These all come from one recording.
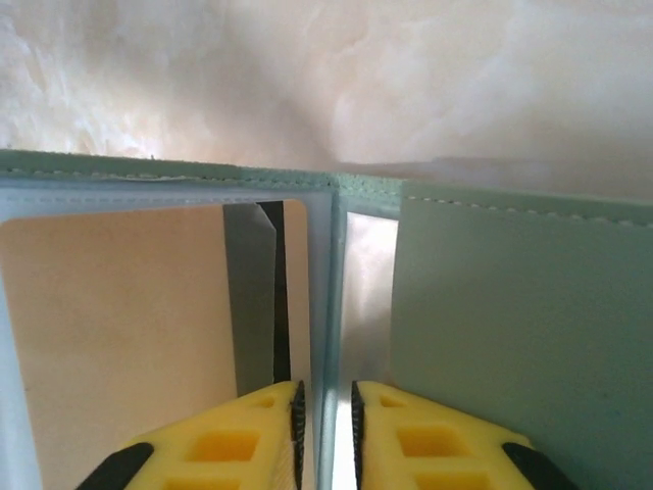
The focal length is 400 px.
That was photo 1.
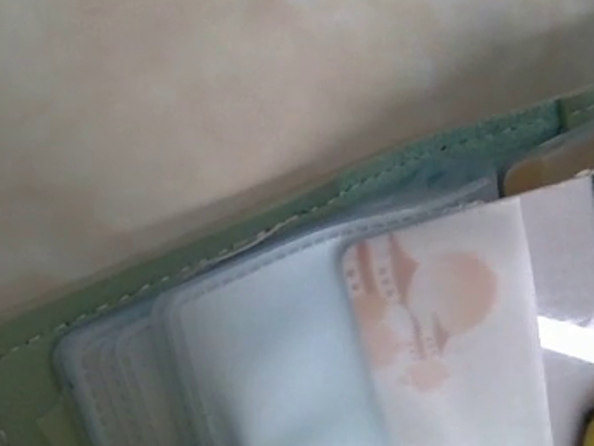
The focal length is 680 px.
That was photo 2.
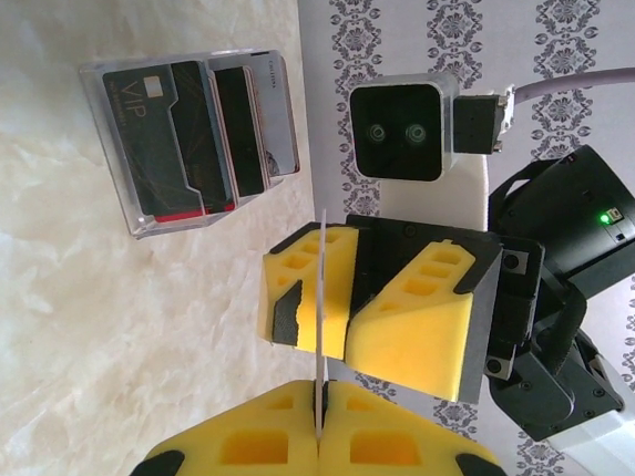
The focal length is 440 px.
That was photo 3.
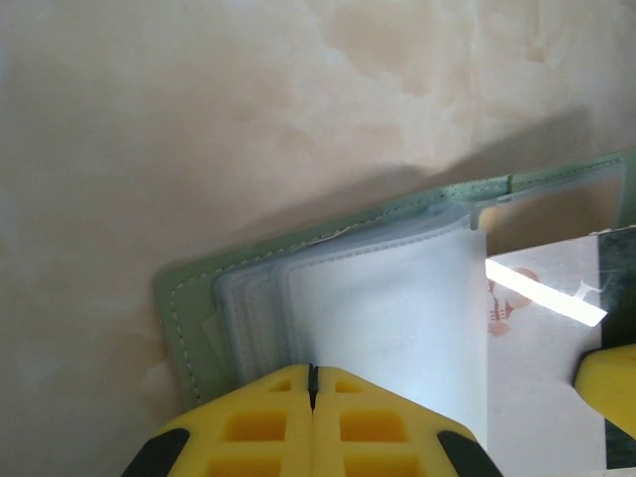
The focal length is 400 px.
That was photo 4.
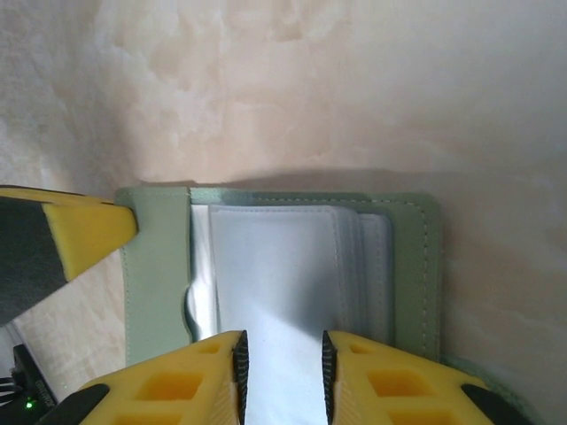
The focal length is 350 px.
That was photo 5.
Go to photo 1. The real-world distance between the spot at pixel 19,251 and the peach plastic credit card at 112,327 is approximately two centimetres.
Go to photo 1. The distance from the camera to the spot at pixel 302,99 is ten centimetres.
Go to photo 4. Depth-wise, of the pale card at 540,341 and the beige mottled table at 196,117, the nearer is the beige mottled table.
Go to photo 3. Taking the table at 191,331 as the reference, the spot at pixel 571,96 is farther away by twenty-two centimetres.
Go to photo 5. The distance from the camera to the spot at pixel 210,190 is fourteen centimetres.
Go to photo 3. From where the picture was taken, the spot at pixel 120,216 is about twenty-seven centimetres away.
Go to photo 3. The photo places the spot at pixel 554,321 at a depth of twenty-five centimetres.
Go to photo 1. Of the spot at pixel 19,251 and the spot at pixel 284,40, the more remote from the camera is the spot at pixel 284,40.
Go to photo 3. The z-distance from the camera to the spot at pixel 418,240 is nineteen centimetres.
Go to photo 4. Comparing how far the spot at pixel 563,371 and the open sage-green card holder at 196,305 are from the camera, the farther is the spot at pixel 563,371.
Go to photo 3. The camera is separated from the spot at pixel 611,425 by twenty-six centimetres.
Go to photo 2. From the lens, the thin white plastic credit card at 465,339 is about ten centimetres away.
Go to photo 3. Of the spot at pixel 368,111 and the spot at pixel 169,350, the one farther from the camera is the spot at pixel 169,350.
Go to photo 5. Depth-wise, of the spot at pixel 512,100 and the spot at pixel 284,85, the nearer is the spot at pixel 512,100.
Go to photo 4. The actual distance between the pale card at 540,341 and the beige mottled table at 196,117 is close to eleven centimetres.
